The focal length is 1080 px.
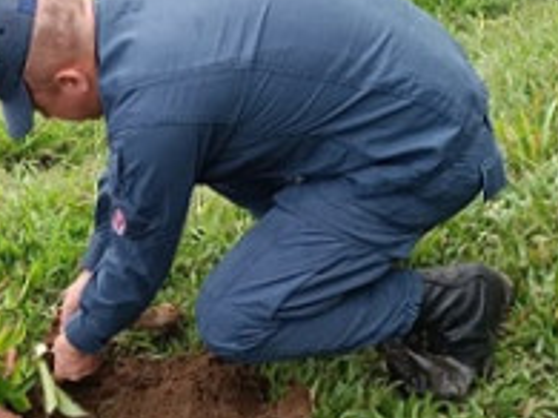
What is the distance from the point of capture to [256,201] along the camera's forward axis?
2.96m

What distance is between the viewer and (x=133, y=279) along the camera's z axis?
2.48m

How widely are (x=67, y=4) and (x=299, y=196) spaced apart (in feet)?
2.42

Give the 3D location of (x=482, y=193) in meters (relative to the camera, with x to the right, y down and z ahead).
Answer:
(0.50, -0.04, 2.97)

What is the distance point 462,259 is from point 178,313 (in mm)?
806

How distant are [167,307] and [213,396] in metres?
0.38

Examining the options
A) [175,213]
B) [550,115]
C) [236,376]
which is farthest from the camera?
[550,115]

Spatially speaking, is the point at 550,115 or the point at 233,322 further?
the point at 550,115

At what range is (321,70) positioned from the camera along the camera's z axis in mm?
2471

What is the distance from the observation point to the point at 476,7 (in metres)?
5.57

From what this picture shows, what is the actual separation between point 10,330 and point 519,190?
1560 millimetres

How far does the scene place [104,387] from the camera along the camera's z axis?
2.96 m

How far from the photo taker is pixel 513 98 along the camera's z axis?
157 inches

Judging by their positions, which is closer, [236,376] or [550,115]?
[236,376]

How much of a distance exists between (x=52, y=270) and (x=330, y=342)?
3.70ft

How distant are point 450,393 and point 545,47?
1848 mm

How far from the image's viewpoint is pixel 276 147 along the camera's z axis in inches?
99.6

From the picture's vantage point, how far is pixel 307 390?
2872mm

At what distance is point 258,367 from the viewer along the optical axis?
9.77ft

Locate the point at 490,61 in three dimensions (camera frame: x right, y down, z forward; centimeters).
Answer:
(77, -56, 438)

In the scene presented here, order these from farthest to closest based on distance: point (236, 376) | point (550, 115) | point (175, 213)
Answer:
point (550, 115)
point (236, 376)
point (175, 213)

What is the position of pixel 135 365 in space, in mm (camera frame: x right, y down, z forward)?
(-400, 439, 3037)
